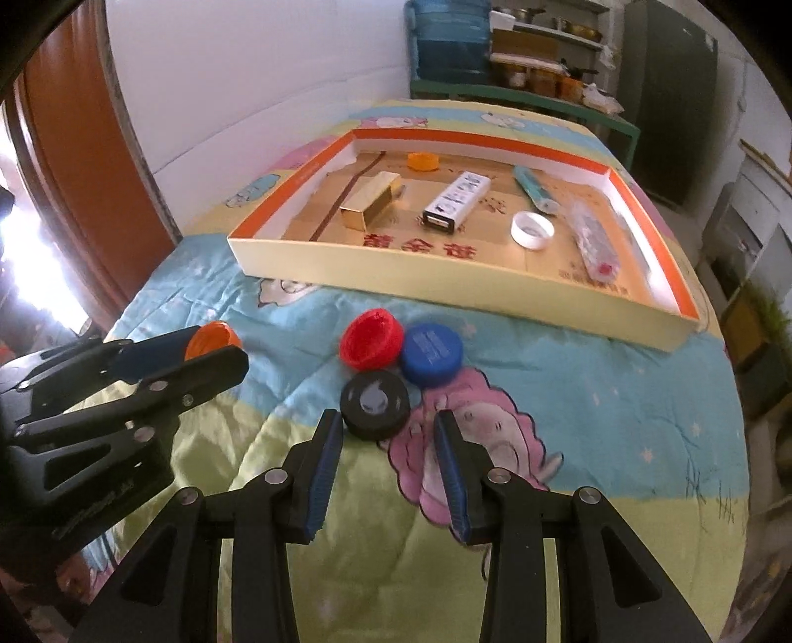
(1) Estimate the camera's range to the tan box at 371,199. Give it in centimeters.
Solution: 20.2
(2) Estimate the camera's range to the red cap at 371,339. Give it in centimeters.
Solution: 14.4
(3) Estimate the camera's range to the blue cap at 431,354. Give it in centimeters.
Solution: 13.4
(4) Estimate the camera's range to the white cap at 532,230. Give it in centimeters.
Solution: 19.2
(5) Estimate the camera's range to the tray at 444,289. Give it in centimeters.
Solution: 15.5
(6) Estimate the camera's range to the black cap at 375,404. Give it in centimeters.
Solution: 12.3
